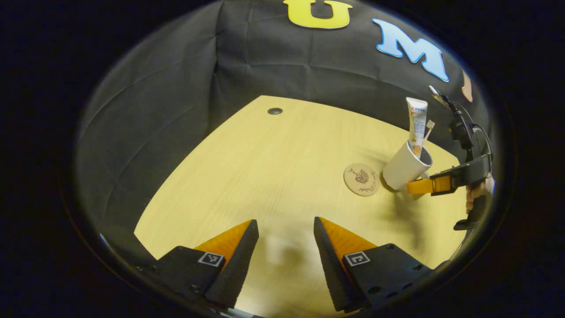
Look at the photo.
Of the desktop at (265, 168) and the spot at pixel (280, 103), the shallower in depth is the desktop at (265, 168).
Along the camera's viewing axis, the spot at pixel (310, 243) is 208 mm out.
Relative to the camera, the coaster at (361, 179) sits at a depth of 298 mm.
